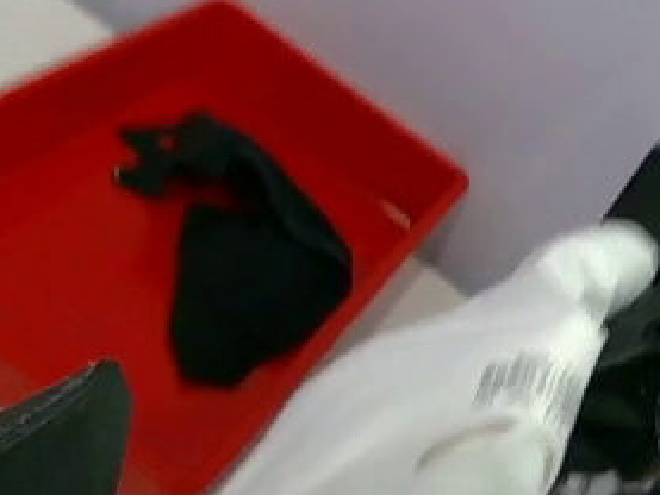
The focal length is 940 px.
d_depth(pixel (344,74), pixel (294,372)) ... 25.4 cm
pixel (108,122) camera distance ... 81.0 cm
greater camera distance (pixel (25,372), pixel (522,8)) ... pixel (522,8)
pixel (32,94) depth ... 69.6 cm
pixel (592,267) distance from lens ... 27.4 cm
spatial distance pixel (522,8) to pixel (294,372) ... 36.1 cm
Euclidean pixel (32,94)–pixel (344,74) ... 28.6 cm
